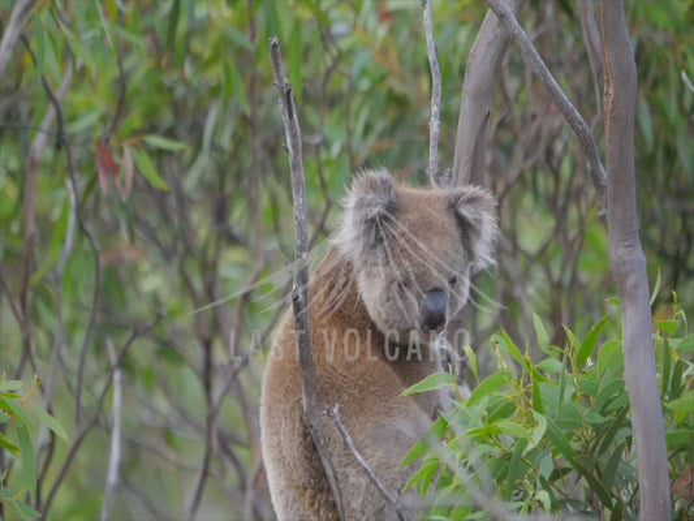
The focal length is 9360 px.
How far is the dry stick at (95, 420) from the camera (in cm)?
1092.5
